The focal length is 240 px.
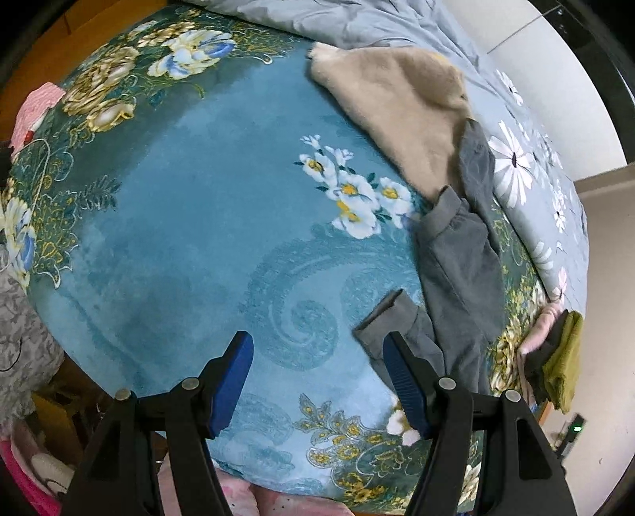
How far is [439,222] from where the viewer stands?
1.233 ft

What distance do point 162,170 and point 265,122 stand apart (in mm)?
186

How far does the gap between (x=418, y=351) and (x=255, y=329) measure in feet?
0.912

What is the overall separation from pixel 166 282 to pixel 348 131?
0.389 metres

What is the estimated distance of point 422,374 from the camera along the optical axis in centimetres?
8.1

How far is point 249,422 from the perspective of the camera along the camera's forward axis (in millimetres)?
301

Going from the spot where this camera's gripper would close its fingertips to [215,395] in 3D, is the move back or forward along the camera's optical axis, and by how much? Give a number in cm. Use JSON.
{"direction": "back", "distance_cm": 6.1}

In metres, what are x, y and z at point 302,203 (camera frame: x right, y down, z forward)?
(-0.021, -0.102, 0.355)

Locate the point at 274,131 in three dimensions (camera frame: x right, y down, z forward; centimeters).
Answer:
(-6.9, -23.3, 35.3)

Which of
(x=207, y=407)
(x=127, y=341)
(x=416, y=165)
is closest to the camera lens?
(x=207, y=407)

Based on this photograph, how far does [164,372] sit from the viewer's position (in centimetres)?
27.6

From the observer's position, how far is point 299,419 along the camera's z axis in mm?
322

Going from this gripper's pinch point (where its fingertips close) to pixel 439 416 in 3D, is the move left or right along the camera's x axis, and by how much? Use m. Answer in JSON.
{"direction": "right", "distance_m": 0.041}

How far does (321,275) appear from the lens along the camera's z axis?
1.155 feet

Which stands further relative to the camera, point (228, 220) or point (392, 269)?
point (392, 269)

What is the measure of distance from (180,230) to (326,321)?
0.247 meters

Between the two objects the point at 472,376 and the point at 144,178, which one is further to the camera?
the point at 472,376

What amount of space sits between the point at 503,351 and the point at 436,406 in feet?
2.040

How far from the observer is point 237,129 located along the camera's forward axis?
0.336 m

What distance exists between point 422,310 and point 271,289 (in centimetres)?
26.0

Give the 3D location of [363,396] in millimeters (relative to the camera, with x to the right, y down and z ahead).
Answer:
(76, 200, 353)

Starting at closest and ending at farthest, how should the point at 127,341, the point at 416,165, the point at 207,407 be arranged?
the point at 207,407 < the point at 127,341 < the point at 416,165

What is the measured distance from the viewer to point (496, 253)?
1.377ft

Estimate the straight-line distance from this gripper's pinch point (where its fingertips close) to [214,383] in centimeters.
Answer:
6.6

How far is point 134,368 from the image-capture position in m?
0.261

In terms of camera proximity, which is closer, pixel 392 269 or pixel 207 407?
pixel 207 407

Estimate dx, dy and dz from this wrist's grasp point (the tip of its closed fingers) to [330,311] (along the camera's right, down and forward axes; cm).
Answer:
(2.1, 2.2, 22.1)
